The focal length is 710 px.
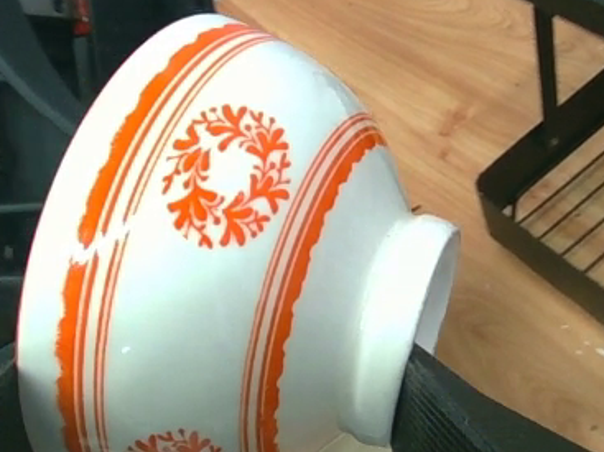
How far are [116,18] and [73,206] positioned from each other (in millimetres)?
168

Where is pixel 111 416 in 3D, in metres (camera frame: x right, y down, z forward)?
(-0.032, 0.032, 0.115)

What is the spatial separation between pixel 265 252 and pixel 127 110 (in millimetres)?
33

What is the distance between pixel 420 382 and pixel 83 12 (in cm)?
19.4

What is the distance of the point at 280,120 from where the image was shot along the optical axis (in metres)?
0.12

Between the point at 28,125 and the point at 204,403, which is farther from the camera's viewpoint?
the point at 28,125

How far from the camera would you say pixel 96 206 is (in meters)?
0.11

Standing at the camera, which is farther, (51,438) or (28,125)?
(28,125)

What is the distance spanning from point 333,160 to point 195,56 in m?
0.03

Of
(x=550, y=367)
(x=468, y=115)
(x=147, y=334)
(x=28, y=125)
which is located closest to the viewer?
(x=147, y=334)

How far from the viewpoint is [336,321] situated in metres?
0.12

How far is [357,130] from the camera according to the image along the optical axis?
0.14m

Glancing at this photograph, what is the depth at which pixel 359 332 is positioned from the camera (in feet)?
0.41

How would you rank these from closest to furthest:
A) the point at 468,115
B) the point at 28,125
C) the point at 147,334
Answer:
the point at 147,334 → the point at 28,125 → the point at 468,115

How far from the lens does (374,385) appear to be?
12.7 cm

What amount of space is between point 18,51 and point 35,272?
0.361ft

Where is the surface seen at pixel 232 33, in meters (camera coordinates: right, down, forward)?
(-0.014, -0.037, 0.139)

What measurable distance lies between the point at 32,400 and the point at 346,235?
6.2 cm

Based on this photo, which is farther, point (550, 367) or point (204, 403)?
point (550, 367)

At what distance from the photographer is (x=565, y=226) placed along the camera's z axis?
1.556ft

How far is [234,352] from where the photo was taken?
0.12m

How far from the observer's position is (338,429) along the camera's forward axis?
0.14m

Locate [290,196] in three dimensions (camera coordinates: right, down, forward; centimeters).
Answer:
(-0.2, -0.5, 12.0)
